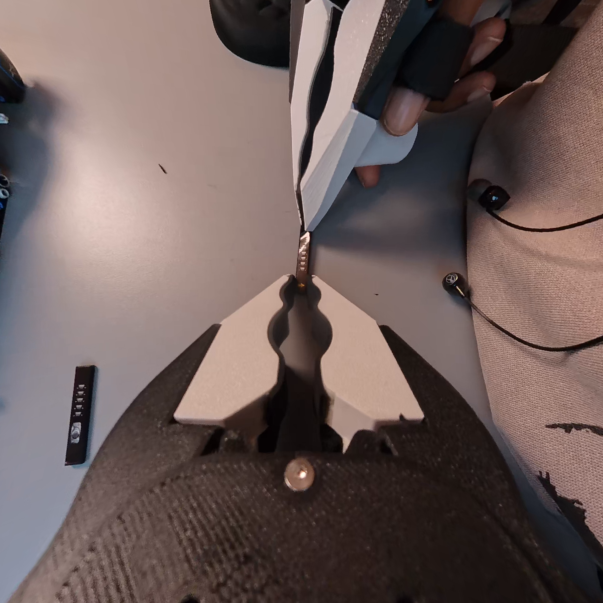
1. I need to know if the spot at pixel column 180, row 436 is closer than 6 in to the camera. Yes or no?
yes
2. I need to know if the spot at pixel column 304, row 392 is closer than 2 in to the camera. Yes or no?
no
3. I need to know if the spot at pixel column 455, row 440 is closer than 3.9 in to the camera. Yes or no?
yes
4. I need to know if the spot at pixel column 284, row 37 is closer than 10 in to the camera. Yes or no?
yes
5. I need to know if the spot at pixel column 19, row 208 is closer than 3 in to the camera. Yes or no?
no
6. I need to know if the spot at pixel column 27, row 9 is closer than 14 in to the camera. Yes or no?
yes
